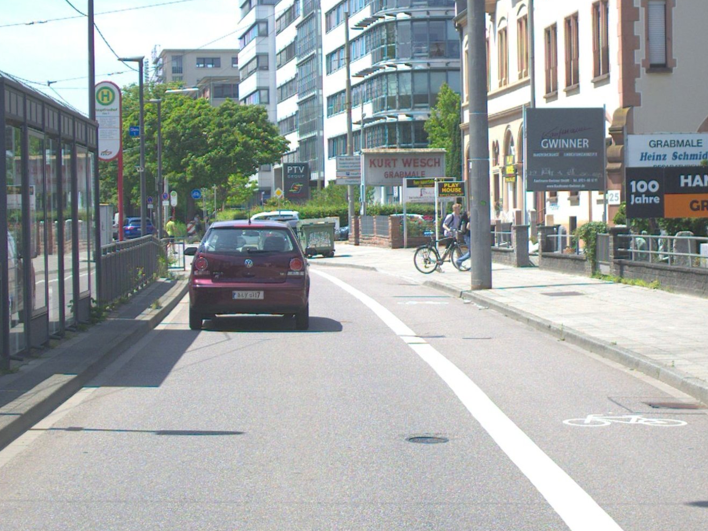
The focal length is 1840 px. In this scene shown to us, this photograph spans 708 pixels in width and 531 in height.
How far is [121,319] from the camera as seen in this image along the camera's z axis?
2462cm

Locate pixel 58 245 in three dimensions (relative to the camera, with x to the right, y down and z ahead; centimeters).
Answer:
(-305, -21, 1895)

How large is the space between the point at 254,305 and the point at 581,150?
87.1ft

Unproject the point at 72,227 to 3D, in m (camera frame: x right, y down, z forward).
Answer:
(-3.11, -0.42, 20.25)

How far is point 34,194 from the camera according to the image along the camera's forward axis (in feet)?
57.4

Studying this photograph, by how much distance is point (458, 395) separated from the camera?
1604cm

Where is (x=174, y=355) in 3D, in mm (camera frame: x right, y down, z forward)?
(-2005, 1000, 20502)

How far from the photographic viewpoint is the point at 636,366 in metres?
19.1

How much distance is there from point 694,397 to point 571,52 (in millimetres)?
42705

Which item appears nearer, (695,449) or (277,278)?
(695,449)

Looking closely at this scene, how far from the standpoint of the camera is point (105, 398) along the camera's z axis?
15739 mm

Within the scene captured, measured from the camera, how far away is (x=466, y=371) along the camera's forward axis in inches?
726

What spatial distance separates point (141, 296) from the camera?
2875 centimetres

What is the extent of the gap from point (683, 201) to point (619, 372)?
17945 millimetres

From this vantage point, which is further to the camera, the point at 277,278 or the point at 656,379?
the point at 277,278

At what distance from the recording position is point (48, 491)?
10309 millimetres

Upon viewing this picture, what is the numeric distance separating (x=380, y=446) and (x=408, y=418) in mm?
1730

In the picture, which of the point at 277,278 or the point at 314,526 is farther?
the point at 277,278

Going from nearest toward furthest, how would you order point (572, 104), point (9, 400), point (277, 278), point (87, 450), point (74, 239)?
1. point (87, 450)
2. point (9, 400)
3. point (74, 239)
4. point (277, 278)
5. point (572, 104)

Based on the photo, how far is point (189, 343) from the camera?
22328 mm

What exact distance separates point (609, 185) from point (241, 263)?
2662 centimetres

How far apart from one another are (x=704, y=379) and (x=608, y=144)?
3282 centimetres

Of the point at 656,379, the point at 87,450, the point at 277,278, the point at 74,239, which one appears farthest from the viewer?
the point at 277,278
